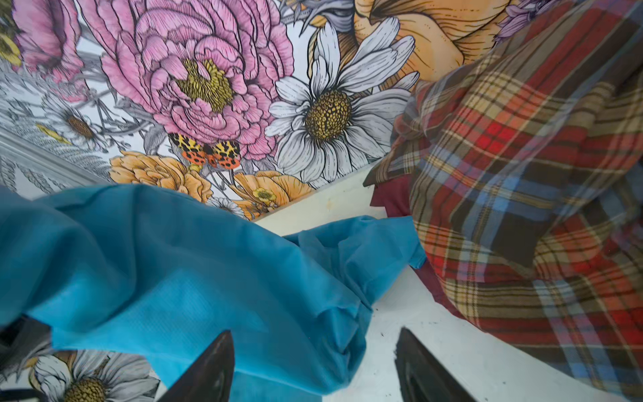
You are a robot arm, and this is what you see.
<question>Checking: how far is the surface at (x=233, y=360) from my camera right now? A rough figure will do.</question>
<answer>0.09 m</answer>
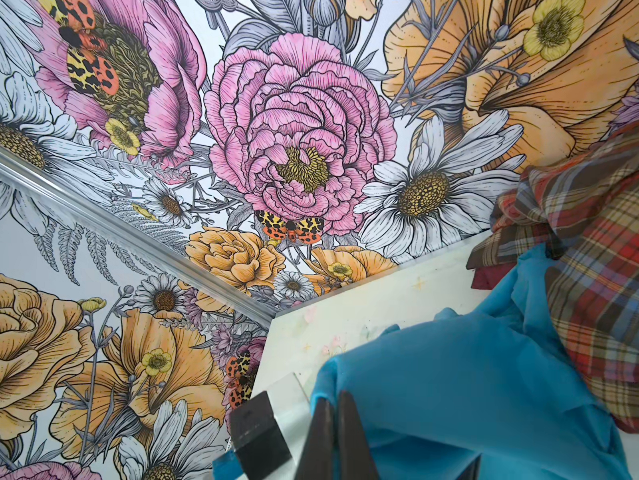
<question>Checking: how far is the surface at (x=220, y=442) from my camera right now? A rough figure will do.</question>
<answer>0.69 m</answer>
